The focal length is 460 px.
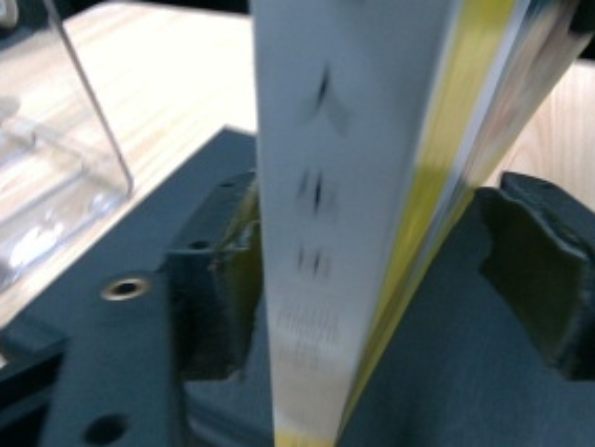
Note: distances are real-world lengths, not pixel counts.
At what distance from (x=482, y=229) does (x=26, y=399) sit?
0.558ft

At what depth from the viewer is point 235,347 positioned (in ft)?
0.28

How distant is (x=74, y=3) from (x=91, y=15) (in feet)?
3.08

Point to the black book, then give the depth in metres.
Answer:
(451, 387), 0.141 metres

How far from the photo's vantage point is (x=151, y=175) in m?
0.30

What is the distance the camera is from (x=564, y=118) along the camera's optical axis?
30.7 centimetres

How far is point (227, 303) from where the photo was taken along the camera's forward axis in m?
0.08

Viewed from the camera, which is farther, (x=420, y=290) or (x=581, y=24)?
(x=420, y=290)

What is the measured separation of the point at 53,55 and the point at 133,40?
0.25 m

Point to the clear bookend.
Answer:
[1, 177]

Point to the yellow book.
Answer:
(344, 227)

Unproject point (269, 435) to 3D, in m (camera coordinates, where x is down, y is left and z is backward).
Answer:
(0.064, 0.008, -0.139)

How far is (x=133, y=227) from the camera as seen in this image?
21.0 centimetres

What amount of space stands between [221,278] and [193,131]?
0.27 meters

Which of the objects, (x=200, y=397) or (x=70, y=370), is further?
(x=200, y=397)

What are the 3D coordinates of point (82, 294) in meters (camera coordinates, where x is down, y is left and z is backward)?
(0.028, 0.082, -0.186)

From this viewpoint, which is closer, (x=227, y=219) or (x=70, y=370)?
(x=70, y=370)

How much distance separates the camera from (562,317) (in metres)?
0.07

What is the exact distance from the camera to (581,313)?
6.7 centimetres

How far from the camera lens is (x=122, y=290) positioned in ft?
0.25
